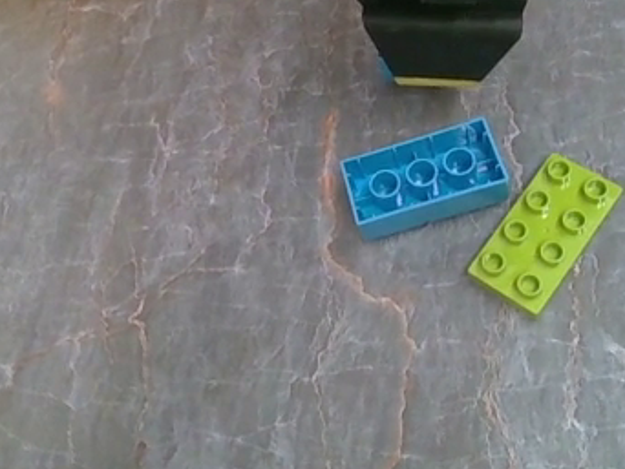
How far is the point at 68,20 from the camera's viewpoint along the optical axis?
0.421 m

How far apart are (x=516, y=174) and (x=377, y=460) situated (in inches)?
5.21

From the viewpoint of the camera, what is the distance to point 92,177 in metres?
0.371

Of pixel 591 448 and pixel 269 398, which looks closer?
pixel 591 448

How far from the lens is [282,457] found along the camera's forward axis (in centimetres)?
29.5

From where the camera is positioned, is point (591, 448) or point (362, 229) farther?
point (362, 229)

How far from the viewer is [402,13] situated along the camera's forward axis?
266 millimetres

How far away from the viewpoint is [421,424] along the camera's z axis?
287 mm

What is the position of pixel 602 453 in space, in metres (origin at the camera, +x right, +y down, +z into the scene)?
(0.103, 0.077, 0.268)

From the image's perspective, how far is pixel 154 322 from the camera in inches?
13.04

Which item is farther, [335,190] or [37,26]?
[37,26]

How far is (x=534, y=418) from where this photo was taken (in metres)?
0.278

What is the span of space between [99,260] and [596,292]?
224 mm

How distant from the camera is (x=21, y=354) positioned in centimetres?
34.2

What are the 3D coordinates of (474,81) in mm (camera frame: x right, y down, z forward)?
(66, -63, 293)

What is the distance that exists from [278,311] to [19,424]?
0.130 metres

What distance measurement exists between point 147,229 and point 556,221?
188 millimetres

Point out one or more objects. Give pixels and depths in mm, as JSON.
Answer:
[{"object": "long blue lego", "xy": [428, 176], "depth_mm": 309}, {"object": "lime lego", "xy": [545, 234], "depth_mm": 292}]
